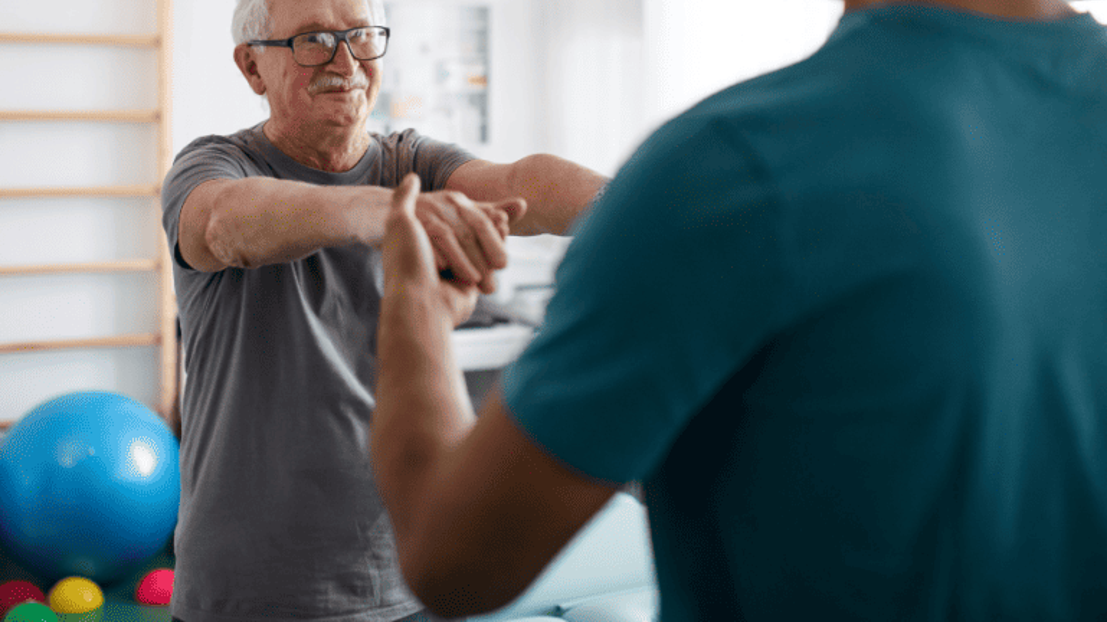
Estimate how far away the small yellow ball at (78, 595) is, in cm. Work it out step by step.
Endpoints: (47, 597), (103, 597)
True span ~ 18.6 cm
Span in pixels = 103 - 47 = 56 px
Focal length ~ 1060 px
Distance = focal length * true span / span in pixels = 1060 * 18.6 / 56 = 352.1 cm
